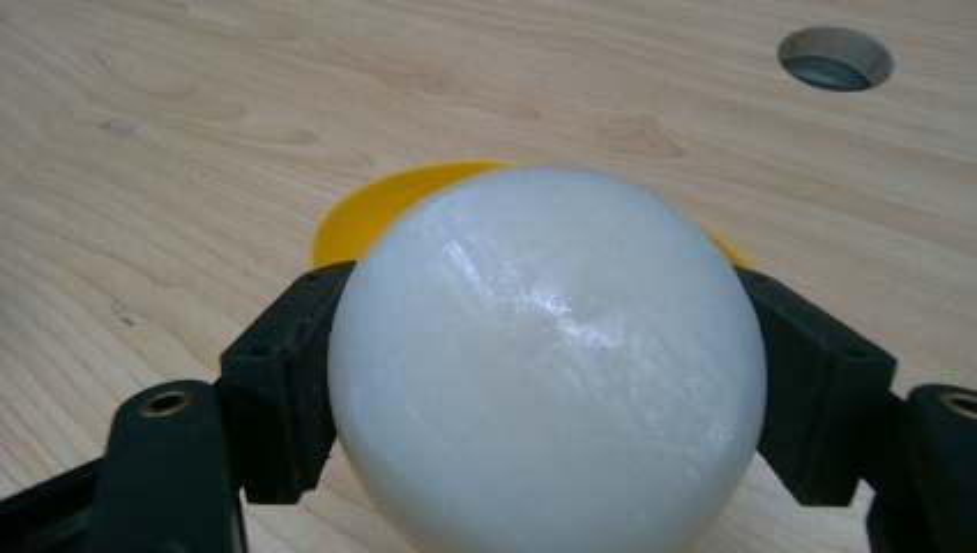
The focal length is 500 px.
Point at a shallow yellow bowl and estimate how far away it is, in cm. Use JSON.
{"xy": [372, 206], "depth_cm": 15.6}
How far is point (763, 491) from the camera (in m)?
0.15
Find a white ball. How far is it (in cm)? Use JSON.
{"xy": [547, 367], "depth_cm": 6.8}
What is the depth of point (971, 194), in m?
0.20
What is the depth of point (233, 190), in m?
0.24
